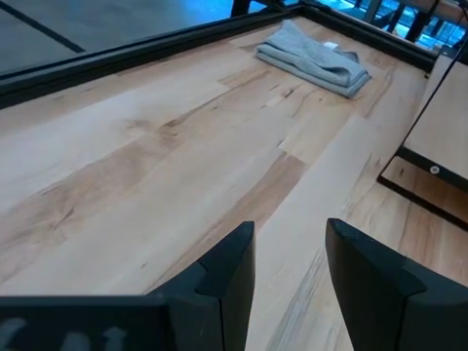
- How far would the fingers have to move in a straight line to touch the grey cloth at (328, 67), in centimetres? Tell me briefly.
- The gap is 39.5 cm.
